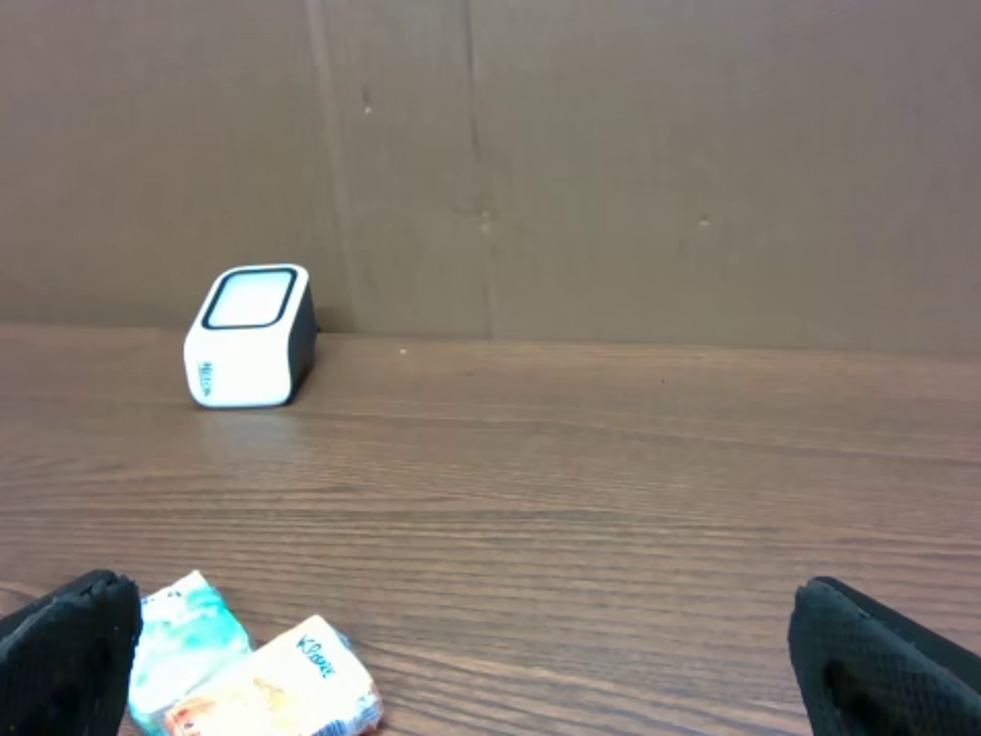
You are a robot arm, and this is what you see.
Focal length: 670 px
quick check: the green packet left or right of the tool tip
left

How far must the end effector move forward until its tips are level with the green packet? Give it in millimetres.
about 142 mm

